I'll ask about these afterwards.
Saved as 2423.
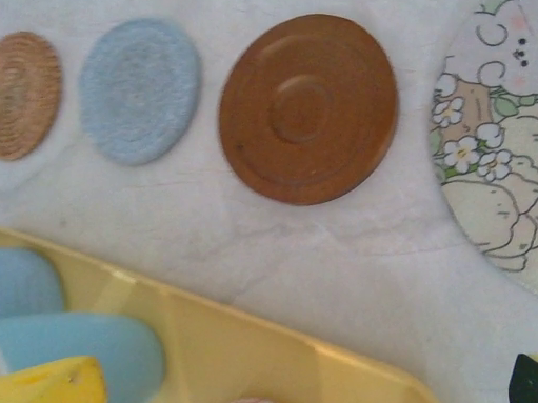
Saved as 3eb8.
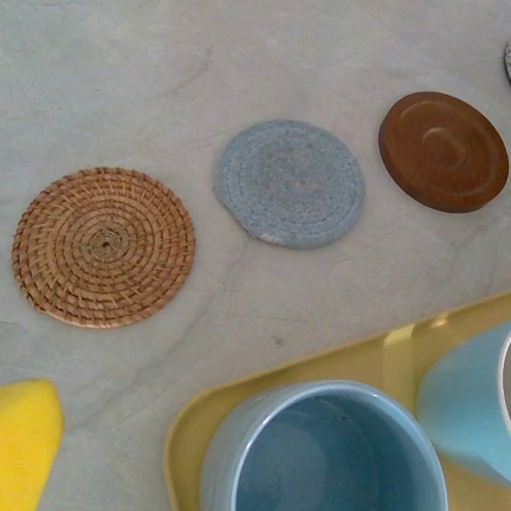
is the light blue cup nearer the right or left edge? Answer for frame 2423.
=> left
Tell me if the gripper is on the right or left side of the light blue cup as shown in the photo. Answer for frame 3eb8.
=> left
